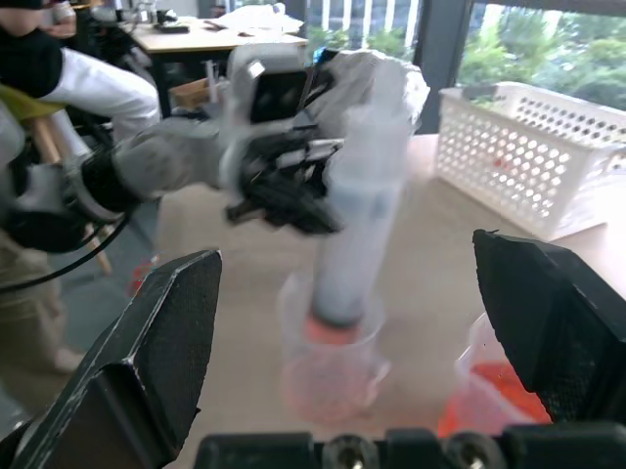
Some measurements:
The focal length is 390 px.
Query: Work out how far the surface at (398, 168) is from the camera's viewpoint. Use centimetres. Number only.
Result: 22.4
Query: Work out how far the surface at (28, 19) is from the camera's viewpoint. Use centimetres. Number only.
Result: 106.1
Query: Work out how far the surface at (141, 417) is from the camera's viewpoint. Use centimetres. Number only.
Result: 6.4
Query: Work out how far the surface at (54, 302) is from the camera's viewpoint. Use centimetres. Number only.
Result: 81.0
Query: Work out how far the surface at (156, 162) is from the camera's viewpoint. Use centimetres. Number only.
Result: 32.5
Query: Work out how far the surface at (363, 219) is from the camera's viewpoint. Use centimetres. Number only.
Result: 23.6
